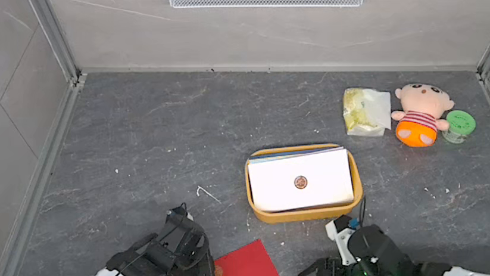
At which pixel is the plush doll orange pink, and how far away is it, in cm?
(419, 121), 104.3 cm
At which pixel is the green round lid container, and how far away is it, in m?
(462, 124), 1.049 m
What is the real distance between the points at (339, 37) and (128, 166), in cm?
63.9
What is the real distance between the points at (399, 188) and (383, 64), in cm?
40.7
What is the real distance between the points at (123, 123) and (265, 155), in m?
0.401
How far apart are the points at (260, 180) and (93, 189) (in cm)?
38.5
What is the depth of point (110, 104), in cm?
115.7
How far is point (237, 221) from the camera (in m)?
0.945
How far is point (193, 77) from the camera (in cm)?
122.1
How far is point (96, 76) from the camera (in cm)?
122.2
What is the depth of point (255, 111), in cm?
113.7
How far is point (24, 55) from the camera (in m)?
1.031
